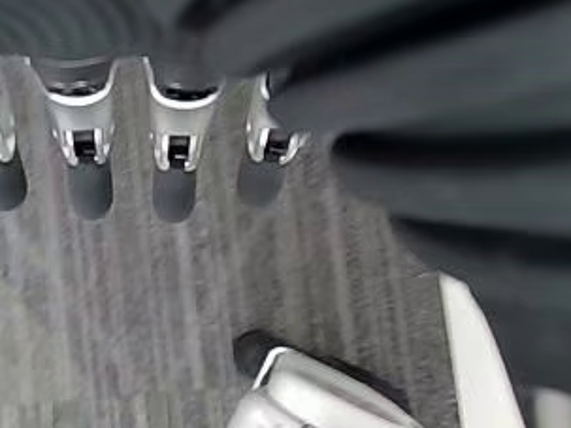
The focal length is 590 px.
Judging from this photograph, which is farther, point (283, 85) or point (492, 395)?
point (492, 395)

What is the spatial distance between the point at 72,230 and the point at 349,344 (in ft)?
1.11

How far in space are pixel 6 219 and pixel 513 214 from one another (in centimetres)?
68.0

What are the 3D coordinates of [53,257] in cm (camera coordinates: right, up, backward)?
(-27.0, -4.9, -65.0)

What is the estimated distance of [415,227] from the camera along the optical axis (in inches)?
3.21

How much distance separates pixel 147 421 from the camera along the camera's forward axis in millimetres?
634

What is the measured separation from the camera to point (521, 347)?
0.08 metres

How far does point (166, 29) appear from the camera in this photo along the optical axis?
0.08 m

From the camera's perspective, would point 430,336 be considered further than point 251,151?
Yes

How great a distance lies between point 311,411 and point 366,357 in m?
0.44

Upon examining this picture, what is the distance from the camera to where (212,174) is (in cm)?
66.5

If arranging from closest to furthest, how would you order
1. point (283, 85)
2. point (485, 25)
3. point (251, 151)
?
point (485, 25)
point (283, 85)
point (251, 151)

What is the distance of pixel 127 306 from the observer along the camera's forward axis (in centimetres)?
64.7

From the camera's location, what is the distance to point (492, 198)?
7.0cm

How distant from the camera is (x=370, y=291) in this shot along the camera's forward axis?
0.66m

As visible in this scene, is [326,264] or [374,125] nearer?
[374,125]

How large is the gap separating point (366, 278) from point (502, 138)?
1.960 ft

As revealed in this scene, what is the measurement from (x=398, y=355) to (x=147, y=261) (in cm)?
29.4

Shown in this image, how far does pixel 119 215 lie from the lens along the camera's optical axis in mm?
658

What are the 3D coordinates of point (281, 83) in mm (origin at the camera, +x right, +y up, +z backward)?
(-1, 17, -80)

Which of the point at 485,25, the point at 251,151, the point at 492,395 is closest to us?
the point at 485,25

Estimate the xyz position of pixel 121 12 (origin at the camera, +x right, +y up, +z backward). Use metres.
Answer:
(-0.021, 0.026, -0.077)
